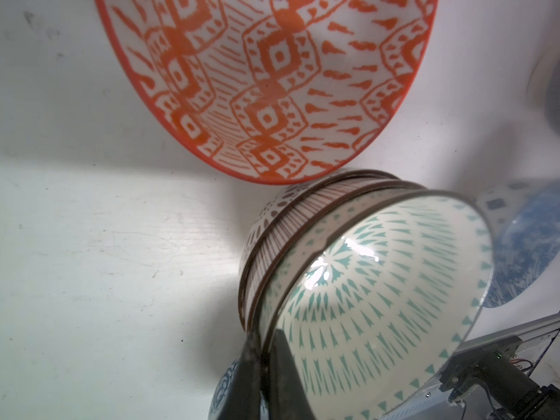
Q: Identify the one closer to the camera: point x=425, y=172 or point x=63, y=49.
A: point x=63, y=49
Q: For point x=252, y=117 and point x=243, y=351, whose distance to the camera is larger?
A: point x=252, y=117
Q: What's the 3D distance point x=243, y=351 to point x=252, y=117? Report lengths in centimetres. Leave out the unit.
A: 9.8
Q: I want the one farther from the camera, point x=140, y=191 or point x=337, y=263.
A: point x=337, y=263
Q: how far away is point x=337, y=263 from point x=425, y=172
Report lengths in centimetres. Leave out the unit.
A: 12.3
